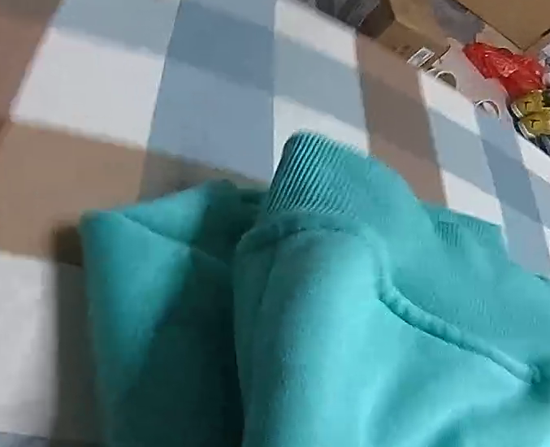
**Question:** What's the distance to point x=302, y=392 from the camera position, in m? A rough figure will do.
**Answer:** 0.11 m.

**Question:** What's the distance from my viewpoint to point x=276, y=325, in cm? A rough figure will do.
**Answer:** 12 cm.

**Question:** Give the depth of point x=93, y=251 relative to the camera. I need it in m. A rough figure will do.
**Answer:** 0.15 m.

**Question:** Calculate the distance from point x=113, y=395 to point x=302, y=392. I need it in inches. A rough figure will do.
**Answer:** 2 in.

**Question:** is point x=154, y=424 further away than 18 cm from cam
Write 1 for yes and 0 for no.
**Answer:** 0

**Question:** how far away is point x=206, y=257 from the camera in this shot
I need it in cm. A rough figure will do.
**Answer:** 16 cm.

